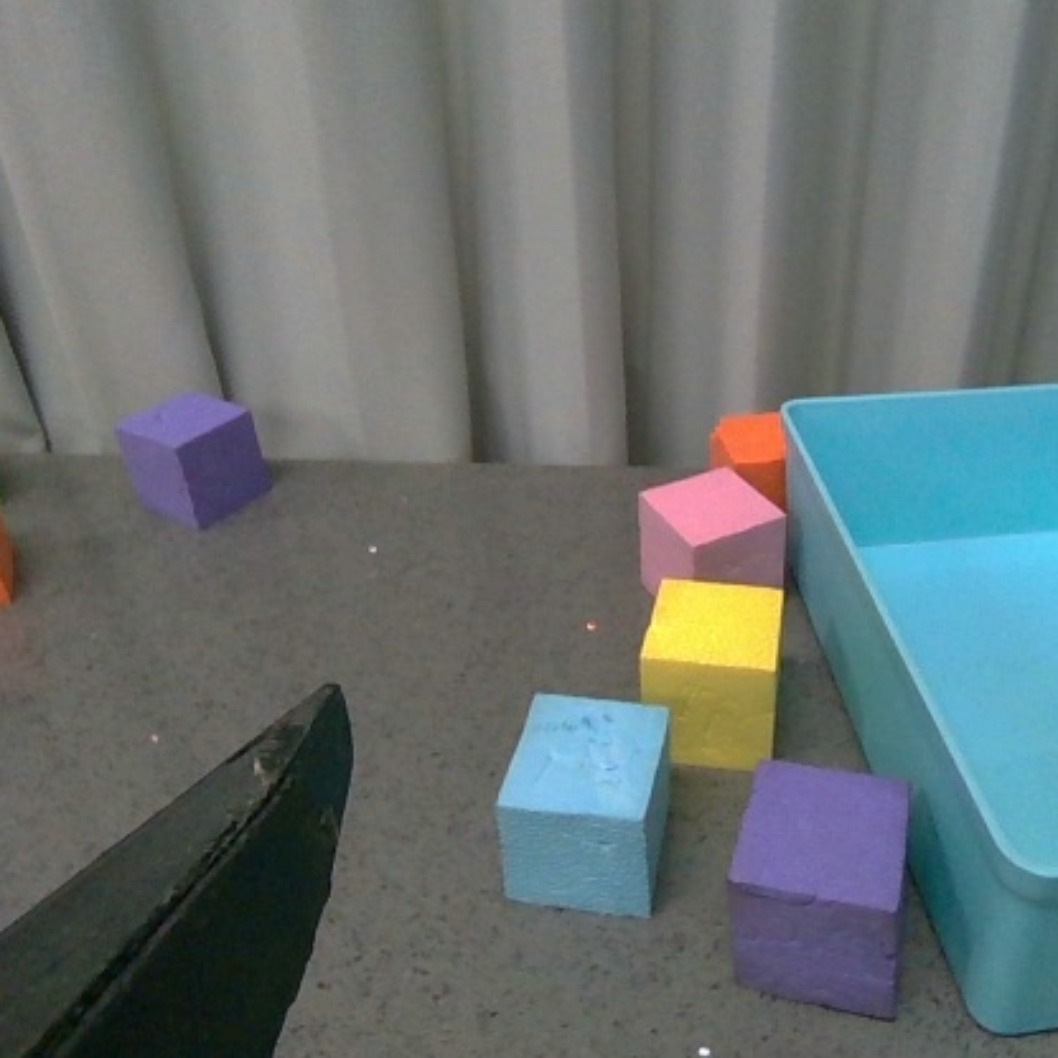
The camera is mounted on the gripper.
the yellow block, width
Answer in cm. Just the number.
6.1
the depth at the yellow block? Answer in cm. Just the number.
43.2
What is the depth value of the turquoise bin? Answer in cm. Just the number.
34.1
